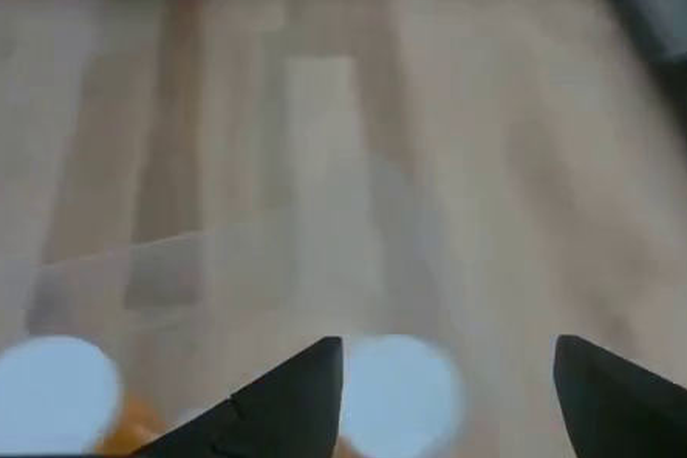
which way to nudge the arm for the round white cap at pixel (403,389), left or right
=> Left.
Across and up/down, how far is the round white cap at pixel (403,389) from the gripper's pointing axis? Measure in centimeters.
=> Left 1.0 cm, down 4.3 cm.
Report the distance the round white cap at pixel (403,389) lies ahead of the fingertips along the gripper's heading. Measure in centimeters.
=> Approx. 5.0 cm.
